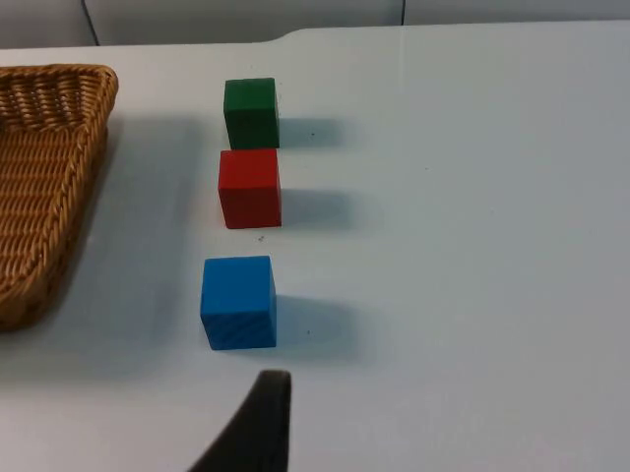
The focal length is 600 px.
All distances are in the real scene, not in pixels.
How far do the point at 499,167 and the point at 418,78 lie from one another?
16.7 centimetres

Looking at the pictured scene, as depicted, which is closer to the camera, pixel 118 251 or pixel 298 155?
pixel 118 251

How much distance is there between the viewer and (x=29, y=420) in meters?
0.417

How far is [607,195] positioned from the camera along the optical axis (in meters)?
0.540

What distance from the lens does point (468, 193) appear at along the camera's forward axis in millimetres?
549

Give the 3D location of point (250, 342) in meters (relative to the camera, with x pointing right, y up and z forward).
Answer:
(-0.047, -0.066, 0.441)

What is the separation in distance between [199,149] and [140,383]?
0.264 m

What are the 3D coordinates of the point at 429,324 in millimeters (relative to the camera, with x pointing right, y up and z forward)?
(88, -55, 455)

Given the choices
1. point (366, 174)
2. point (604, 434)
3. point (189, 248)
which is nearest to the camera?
point (604, 434)

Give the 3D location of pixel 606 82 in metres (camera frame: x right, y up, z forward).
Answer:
(0.317, 0.186, 0.656)

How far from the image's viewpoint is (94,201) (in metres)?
0.562

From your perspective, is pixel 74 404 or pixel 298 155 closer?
pixel 74 404

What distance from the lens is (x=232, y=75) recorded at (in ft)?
2.284

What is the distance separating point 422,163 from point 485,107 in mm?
114

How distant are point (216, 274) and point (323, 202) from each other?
15.5cm

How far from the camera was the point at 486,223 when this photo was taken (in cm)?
52.3

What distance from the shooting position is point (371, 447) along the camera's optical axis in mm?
393

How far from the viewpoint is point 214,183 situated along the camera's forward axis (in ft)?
1.878

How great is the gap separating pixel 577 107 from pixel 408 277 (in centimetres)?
29.7

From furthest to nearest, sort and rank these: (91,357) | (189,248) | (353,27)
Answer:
1. (353,27)
2. (189,248)
3. (91,357)

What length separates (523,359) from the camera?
432 mm

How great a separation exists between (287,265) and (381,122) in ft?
0.701

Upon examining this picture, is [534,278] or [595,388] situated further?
[534,278]
